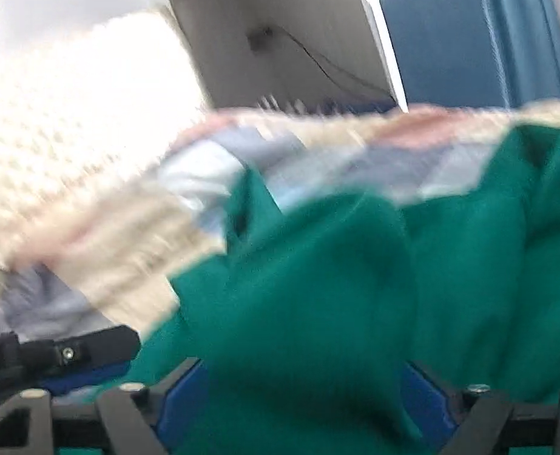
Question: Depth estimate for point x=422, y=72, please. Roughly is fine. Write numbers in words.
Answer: five feet

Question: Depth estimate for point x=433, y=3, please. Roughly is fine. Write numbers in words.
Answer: four feet

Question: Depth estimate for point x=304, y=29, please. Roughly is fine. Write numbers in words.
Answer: five feet

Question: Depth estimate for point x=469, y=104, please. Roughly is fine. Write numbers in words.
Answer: five feet

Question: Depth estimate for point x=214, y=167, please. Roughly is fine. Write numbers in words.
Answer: three feet

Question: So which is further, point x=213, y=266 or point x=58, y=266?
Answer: point x=58, y=266

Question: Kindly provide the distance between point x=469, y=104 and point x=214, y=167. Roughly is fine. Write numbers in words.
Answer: three feet

